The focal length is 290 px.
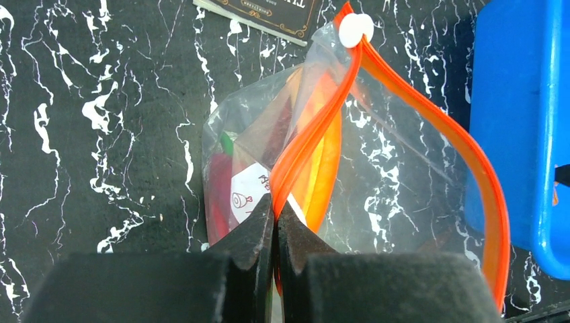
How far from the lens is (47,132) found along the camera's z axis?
0.990 feet

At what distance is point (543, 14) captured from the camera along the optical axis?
0.311 metres

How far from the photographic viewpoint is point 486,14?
396 mm

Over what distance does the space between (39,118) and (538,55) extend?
538mm

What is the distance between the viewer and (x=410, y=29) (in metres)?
0.407

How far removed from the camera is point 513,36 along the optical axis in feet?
1.141

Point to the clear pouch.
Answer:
[404, 154]

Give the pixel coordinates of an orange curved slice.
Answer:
[323, 168]

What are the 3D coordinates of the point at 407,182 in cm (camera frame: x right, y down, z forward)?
(17.5, 2.4, 39.7)

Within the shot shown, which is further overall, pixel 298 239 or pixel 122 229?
pixel 122 229

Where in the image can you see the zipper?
[316, 128]

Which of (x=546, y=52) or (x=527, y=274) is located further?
(x=527, y=274)

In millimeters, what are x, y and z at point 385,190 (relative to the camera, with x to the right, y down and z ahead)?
(142, 35, 389)

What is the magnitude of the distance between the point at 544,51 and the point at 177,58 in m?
0.401

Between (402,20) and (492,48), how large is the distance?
0.123m

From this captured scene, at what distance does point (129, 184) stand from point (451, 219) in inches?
16.71

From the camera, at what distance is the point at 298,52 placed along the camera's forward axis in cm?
36.8

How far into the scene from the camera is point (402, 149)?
397 millimetres

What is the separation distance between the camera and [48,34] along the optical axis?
0.305 metres

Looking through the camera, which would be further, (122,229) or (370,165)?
(370,165)
